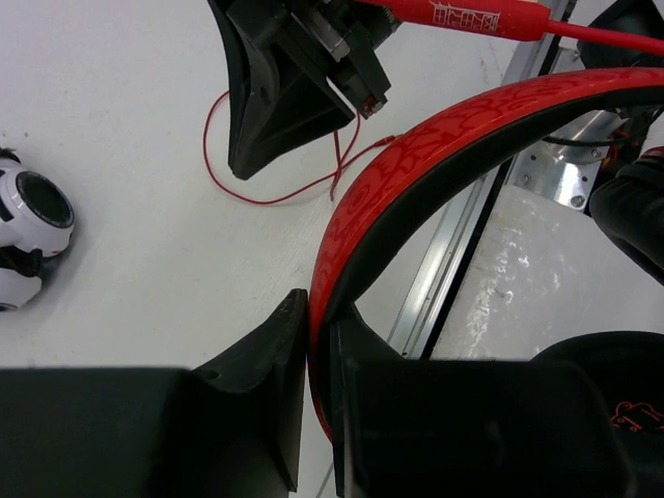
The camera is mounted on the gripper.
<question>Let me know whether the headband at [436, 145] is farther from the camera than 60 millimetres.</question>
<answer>yes</answer>
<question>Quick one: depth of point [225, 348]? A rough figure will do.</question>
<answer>approx. 415 millimetres</answer>
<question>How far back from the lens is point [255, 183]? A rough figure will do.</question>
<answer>approx. 458 millimetres</answer>
